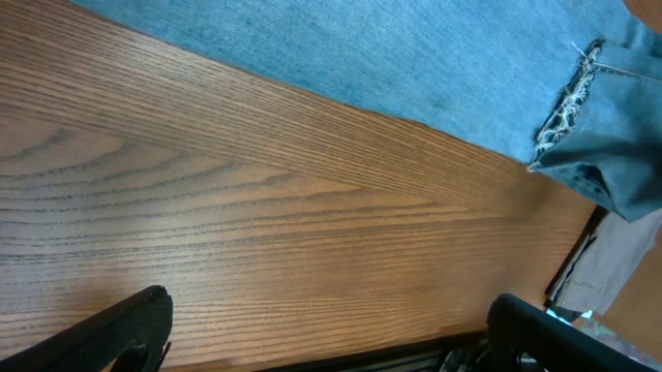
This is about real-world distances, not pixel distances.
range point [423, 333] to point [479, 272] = 11.8 centimeters
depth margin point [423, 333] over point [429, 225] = 9.1 centimeters
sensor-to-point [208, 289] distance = 26.8 centimeters
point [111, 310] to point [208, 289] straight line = 20.6 centimeters
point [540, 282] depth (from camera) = 61.3 centimeters
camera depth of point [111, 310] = 7.5 centimeters
